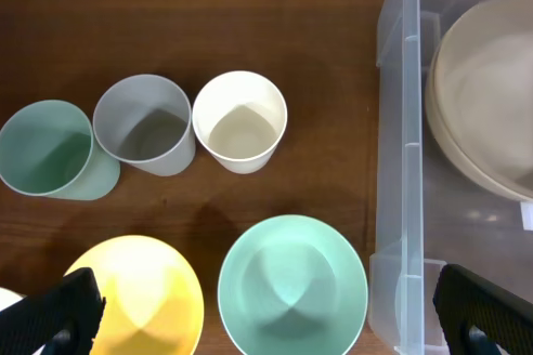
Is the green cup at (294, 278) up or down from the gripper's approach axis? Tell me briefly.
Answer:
The gripper should go down.
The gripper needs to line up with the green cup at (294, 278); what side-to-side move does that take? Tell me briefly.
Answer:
About 2 centimetres to the right, I think.
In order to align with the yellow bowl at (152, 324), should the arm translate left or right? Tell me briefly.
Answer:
Looks like left.
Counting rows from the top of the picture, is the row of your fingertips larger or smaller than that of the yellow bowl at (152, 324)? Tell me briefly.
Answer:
The row number is smaller for the fingertips.
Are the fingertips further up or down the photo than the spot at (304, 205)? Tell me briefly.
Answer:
In the photo, the fingertips appear further down.
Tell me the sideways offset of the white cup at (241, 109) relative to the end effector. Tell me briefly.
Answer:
Probably 3 centimetres to the left.
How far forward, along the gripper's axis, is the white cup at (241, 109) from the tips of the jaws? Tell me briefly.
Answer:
26 centimetres or so.
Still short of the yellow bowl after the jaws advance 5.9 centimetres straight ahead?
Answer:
yes
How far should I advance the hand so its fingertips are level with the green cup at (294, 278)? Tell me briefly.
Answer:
17 centimetres in the pointing direction.
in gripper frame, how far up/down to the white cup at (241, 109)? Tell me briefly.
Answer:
Go 4 centimetres down.
